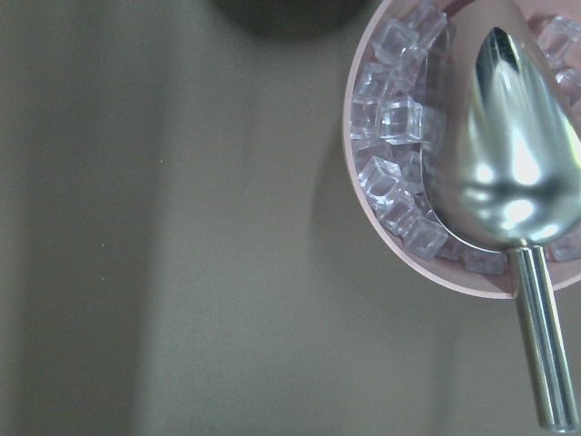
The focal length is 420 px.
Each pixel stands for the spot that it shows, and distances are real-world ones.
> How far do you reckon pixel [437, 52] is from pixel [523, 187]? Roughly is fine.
roughly 10 cm
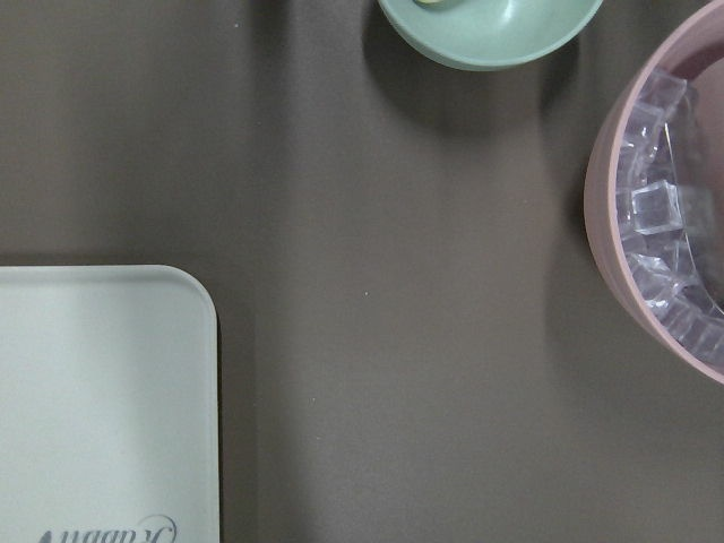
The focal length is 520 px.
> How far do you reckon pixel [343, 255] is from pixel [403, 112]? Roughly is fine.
roughly 10 cm
